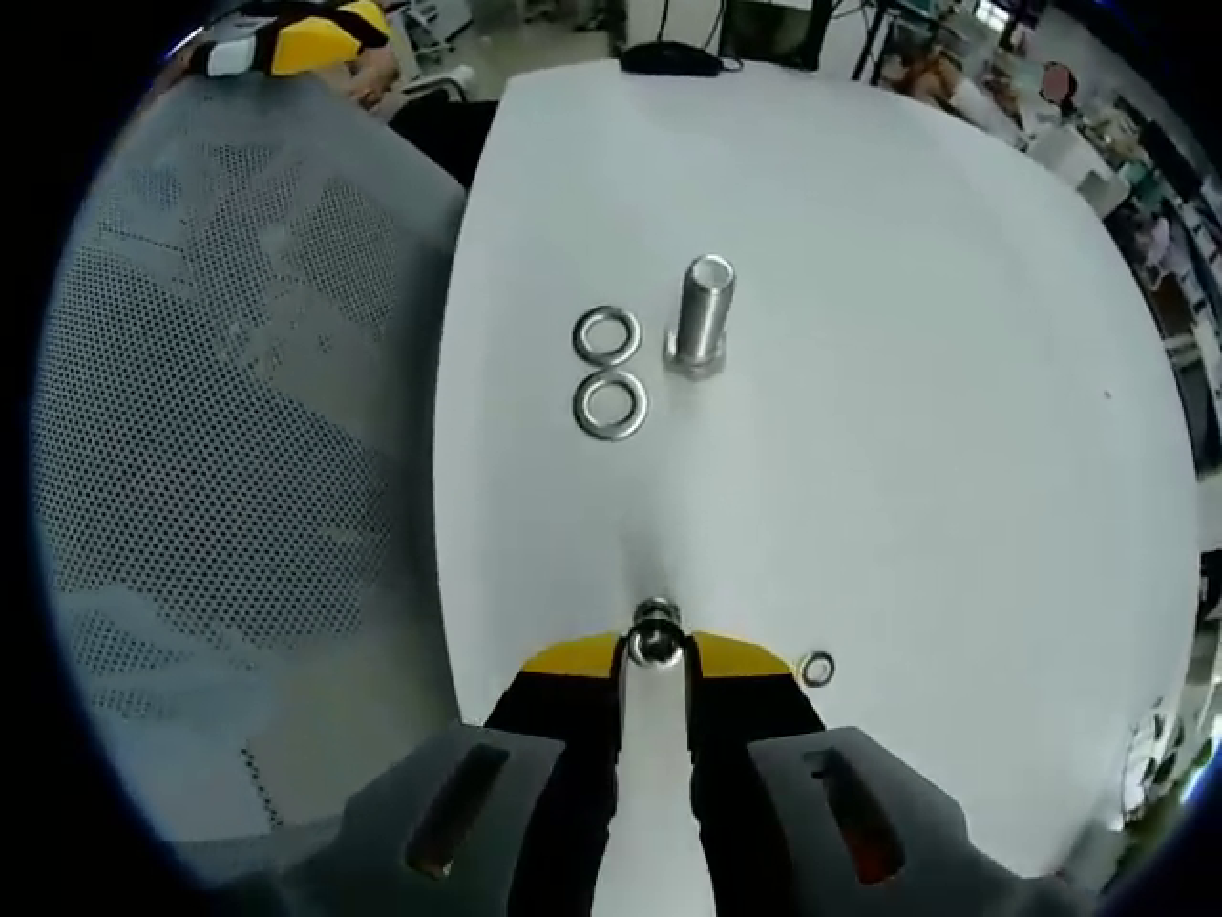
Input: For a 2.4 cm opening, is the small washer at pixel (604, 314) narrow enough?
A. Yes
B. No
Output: B
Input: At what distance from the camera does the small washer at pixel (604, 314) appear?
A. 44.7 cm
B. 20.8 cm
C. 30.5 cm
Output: B
